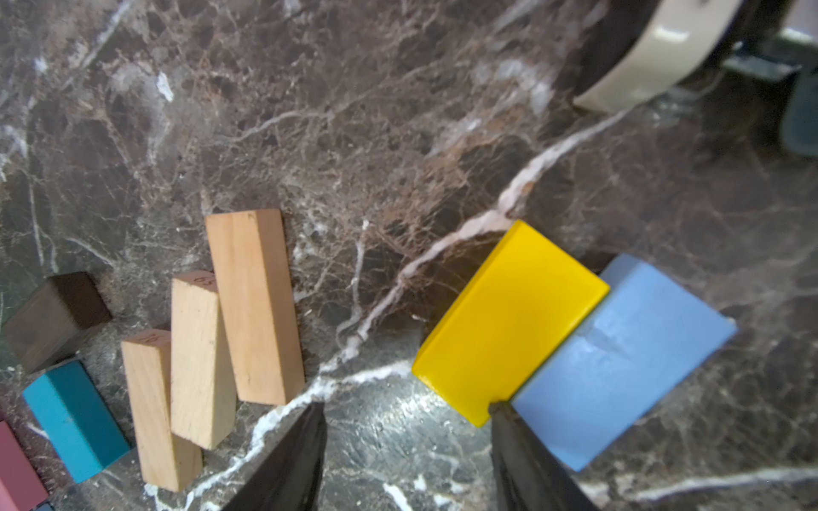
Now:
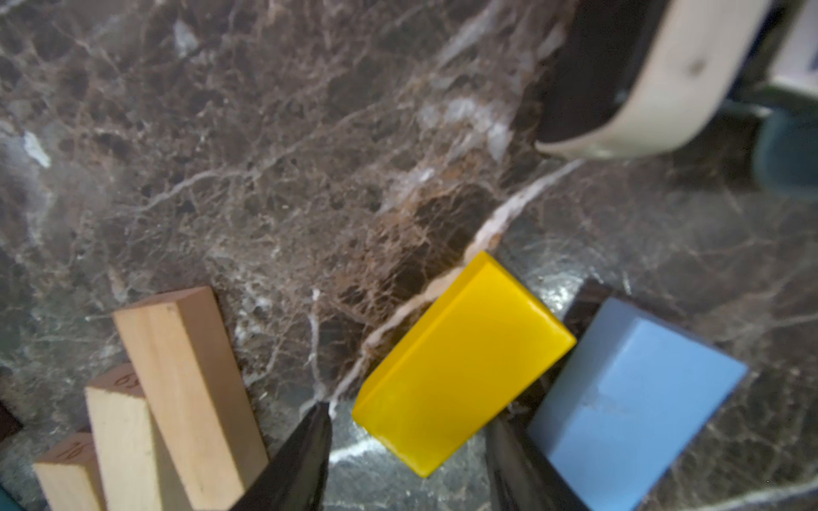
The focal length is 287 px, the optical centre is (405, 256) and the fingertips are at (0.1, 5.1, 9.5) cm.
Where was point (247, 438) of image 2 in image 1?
[290, 348]
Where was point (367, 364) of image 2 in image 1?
[401, 293]
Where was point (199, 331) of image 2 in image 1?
[268, 241]
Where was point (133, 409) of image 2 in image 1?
[206, 301]
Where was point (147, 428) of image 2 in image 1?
[214, 320]
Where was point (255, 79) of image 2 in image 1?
[341, 37]
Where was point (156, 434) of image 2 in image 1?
[220, 327]
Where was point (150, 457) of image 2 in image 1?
[212, 346]
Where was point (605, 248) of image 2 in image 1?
[630, 203]
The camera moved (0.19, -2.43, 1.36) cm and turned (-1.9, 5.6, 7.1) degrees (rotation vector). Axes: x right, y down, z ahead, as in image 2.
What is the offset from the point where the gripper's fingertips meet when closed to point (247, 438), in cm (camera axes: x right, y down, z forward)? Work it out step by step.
Match in image 1: (290, 348)
Lens distortion: small
Corrected for the turn = (290, 348) rotated by (1.9, -5.6, -7.1) degrees = (270, 357)
Disparity in y = 357 - 438 = -81 px
Pixels from centre = 357 - 256 = 101 px
Depth = (focal length * move down - pixels from centre * move ahead) / disparity = (287 * (-2.43) - 101 * 1.36) / (-81) = (-697.41 - 137.36) / (-81) = -834.77 / (-81) = 10.3 cm
Right of the camera: about -5.7 cm
Down from the camera: about 6.1 cm
Offset = (right, down, depth) - fingertips = (-5.7, 6.1, 10.3) - (0.1, 5.1, 9.5) = (-5.8, 1.0, 0.8) cm
Between the fingers? no
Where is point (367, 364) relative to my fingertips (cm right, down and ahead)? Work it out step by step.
Match in image 1: (401, 293)
Lens distortion: small
Corrected for the turn = (401, 293) rotated by (1.9, -5.6, -7.1) degrees = (377, 286)
Disparity in y = 286 - 364 = -78 px
Pixels from centre = 286 - 256 = 30 px
Depth = (focal length * move down - pixels from centre * move ahead) / disparity = (287 * (-2.43) - 30 * 1.36) / (-78) = (-697.41 - 40.8) / (-78) = -738.21 / (-78) = 9.5 cm
Right of the camera: about -1.3 cm
Down from the camera: about 3.3 cm
Offset = (right, down, depth) - fingertips = (-1.3, 3.3, 9.5) - (0.1, 5.1, 9.5) = (-1.4, -1.8, 0.0) cm
Between the fingers? maybe
